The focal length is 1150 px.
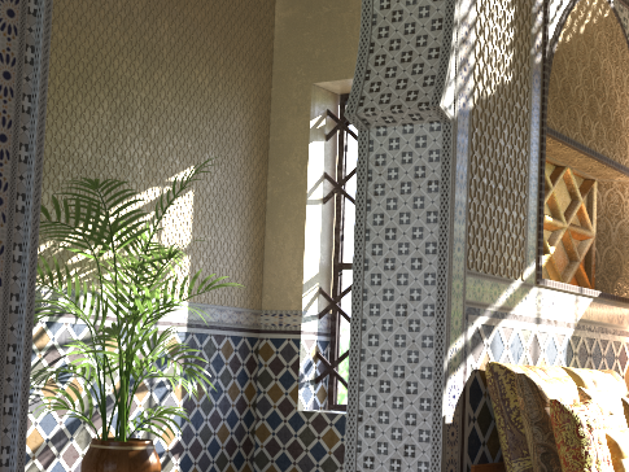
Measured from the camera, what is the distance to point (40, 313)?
10978 mm

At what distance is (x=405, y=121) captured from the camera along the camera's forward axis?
7472 millimetres

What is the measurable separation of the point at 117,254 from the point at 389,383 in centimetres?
510

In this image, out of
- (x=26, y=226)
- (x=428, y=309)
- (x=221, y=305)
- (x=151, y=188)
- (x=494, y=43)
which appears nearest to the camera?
(x=26, y=226)

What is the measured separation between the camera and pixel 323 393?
558 inches

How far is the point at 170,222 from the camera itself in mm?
12813

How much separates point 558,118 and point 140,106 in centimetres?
520

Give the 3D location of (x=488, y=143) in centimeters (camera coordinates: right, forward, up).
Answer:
(118, 784, 63)

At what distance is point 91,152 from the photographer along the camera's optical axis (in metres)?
11.8

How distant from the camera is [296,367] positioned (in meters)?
13.8

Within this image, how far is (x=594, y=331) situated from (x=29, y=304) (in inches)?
244

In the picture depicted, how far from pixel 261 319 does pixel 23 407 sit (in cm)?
990

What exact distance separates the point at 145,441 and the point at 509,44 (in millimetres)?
5232

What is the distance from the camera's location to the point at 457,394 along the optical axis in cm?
735

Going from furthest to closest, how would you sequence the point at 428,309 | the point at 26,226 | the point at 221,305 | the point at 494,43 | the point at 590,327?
the point at 221,305, the point at 590,327, the point at 494,43, the point at 428,309, the point at 26,226

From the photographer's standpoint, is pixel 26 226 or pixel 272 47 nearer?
pixel 26 226

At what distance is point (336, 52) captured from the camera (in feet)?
46.0

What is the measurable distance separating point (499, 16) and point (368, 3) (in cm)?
96

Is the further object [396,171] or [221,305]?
[221,305]

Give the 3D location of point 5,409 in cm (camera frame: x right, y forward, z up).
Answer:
(-115, 425, -65)

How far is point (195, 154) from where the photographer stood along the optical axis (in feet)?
43.3

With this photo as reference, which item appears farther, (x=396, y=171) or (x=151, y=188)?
(x=151, y=188)

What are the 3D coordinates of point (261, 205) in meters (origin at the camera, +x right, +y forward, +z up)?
(-0.66, 14.24, 0.37)
